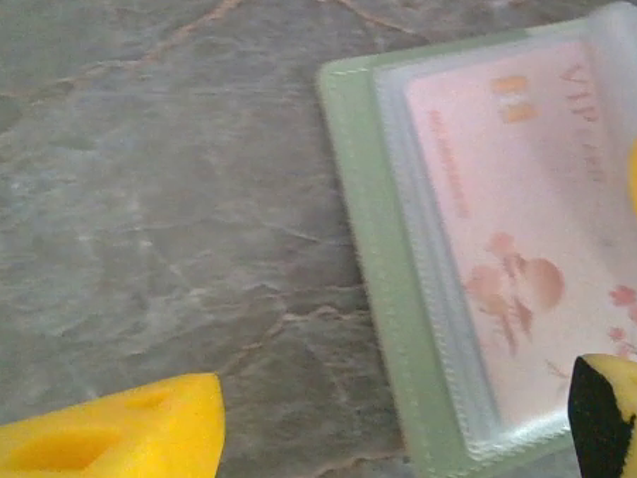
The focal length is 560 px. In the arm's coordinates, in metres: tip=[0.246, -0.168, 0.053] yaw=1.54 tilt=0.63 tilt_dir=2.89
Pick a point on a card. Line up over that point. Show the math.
Card: at (541, 226)
Spot straight below the gripper: (369, 349)
Gap right in the image ≈ 0.041 m
Gap up in the image ≈ 0.029 m
Image right, in the arm's axes = (cos(yaw), sin(yaw)) = (cos(1.54), sin(1.54)) = (0.031, 1.000)
Image up, in the arm's axes = (-sin(yaw), cos(yaw)) = (-1.000, 0.031)
Move = gap right × image right + gap up × image up = 0.041 × (0.031, 1.000) + 0.029 × (-1.000, 0.031) = (-0.028, 0.042) m
Target = tip + move = (0.246, -0.168) + (-0.028, 0.042) = (0.218, -0.126) m
Distance to move = √((-0.028)² + 0.042²) = 0.050 m
Already lined up (within 0.02 m)? 0.050 ≥ 0.02, so no
